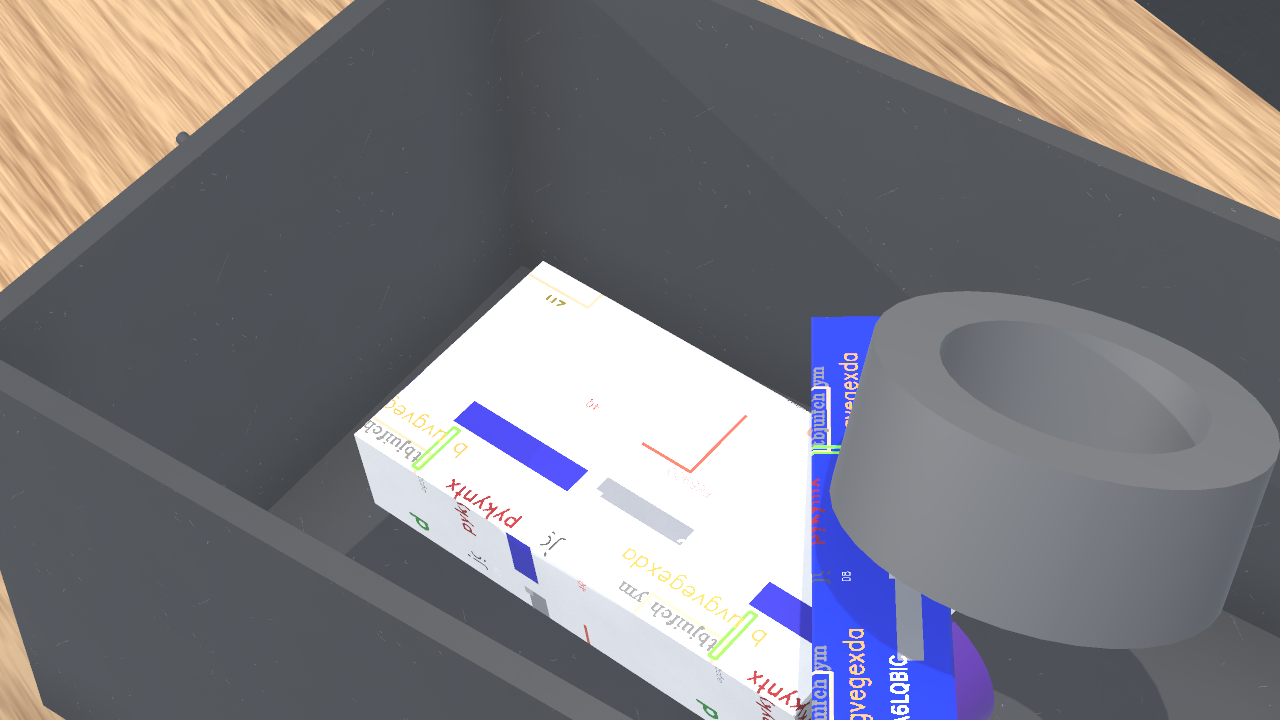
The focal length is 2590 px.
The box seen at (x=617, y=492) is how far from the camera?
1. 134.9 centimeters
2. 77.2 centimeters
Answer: 2
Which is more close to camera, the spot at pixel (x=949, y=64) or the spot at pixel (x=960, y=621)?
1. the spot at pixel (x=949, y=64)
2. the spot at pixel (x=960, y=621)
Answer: 2
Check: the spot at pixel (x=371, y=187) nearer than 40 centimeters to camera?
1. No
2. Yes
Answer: 1
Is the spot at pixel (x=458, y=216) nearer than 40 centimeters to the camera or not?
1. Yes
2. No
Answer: 2
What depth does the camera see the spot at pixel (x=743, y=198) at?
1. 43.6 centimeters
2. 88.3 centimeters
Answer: 2
